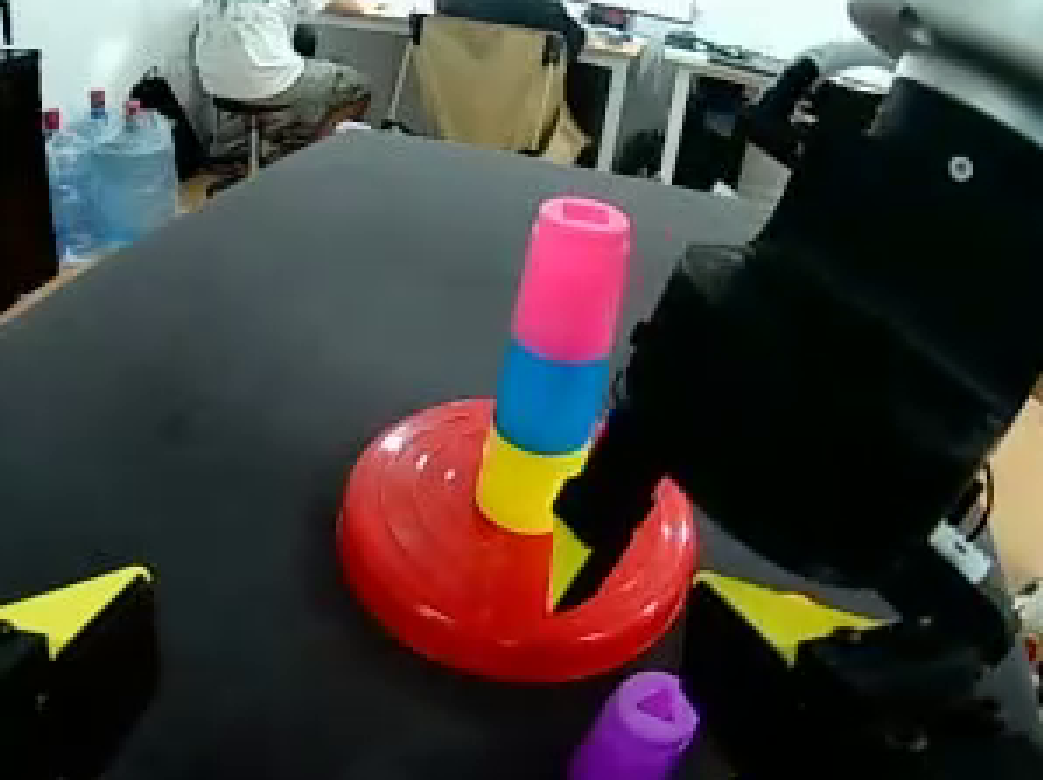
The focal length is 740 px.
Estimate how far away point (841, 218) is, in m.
0.127
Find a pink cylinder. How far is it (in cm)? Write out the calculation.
Location: (582, 243)
Opposite edges: (526, 271), (622, 290)
Apparent size = √((622 - 526)² + (290 - 271)²) = 98 px
True size ≈ 3.7 cm
Distance from the camera = focal length · true size / apparent size = 740 · 3.7 / 98 = 27.9 cm
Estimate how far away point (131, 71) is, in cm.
246.9
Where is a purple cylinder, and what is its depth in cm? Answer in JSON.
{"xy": [645, 725], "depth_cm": 20.0}
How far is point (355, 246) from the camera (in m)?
0.641
